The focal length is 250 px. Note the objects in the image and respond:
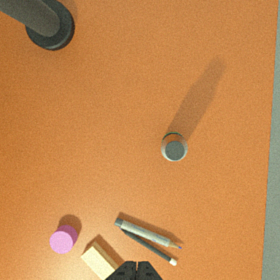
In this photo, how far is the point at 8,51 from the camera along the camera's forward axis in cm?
50.5

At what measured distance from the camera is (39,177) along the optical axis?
528 millimetres

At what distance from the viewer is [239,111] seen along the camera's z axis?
0.470 metres

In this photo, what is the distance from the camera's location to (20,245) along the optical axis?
550mm

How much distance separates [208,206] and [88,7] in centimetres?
45.2

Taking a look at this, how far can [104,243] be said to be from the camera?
1.734 feet

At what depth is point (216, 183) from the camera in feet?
1.606

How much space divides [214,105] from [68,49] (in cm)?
30.3

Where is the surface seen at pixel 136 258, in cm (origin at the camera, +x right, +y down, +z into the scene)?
(-0.8, 24.9, 52.5)

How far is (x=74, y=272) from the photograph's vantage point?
543 millimetres

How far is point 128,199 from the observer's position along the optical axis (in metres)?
0.513

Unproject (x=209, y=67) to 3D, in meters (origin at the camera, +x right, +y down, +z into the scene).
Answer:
(0.132, -0.137, 0.467)

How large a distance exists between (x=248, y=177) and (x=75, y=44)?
1.397 ft

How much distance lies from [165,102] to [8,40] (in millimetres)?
331

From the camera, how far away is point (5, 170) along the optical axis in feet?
1.753

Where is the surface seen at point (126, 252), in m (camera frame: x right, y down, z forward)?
(-0.028, 0.235, 0.526)

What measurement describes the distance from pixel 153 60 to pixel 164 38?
4.6 centimetres

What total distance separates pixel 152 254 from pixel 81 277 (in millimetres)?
164
